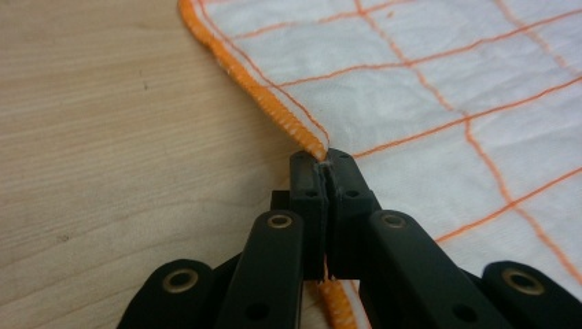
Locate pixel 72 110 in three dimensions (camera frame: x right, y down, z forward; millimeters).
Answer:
(-91, -23, 124)

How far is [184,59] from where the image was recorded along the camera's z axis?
14.3 cm

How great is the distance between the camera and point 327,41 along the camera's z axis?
0.522ft

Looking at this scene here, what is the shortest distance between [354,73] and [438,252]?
109 mm

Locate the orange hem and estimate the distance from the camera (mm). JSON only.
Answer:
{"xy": [275, 103], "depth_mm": 119}

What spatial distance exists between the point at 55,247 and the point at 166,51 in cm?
9.7

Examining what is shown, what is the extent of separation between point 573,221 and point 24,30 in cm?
26.5

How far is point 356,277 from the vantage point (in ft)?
0.265

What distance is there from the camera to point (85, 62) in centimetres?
13.6

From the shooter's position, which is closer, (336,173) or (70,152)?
(336,173)

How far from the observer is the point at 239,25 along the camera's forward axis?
158 millimetres

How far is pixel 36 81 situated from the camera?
0.128 metres

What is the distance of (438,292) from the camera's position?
0.165ft

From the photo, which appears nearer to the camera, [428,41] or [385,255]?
[385,255]

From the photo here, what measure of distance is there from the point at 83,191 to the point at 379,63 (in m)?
0.148

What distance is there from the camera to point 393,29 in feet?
0.562

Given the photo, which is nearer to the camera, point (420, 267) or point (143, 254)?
point (420, 267)

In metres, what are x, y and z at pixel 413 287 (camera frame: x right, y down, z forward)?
(0.022, 0.022, 0.052)
